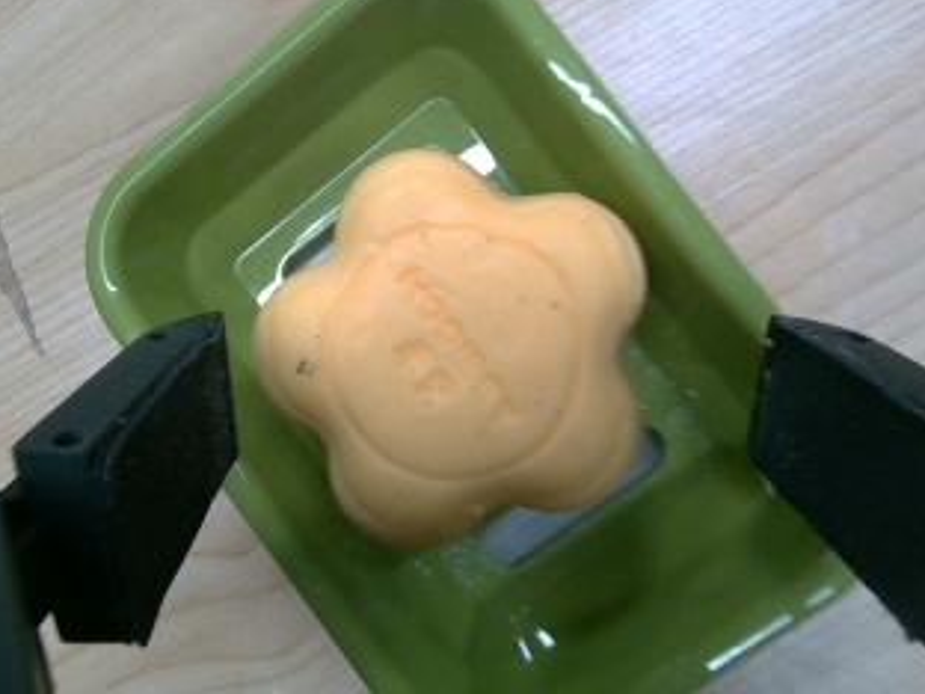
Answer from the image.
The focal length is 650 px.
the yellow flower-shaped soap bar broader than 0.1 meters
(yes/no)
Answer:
No.
